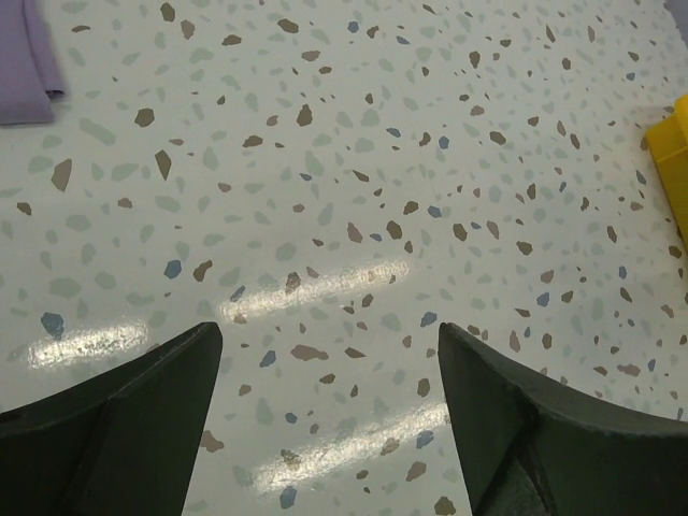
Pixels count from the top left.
From where the picture was taken, the spot at (332, 377) is about 346 mm away.
Seen from the camera, the yellow bin at (672, 156) lies at a depth of 506 mm.
Relative to the camera, the spot at (638, 386) sits at a depth of 438 mm.
The direct distance between the yellow bin at (672, 156) and the spot at (638, 386) works out to 284 mm.
Measured from the camera, the closer of the spot at (126, 153) and the spot at (20, 390) is the spot at (20, 390).
The spot at (627, 285) sits 468 mm from the camera.
In this image, the depth of the spot at (11, 225) is roughly 303 mm.
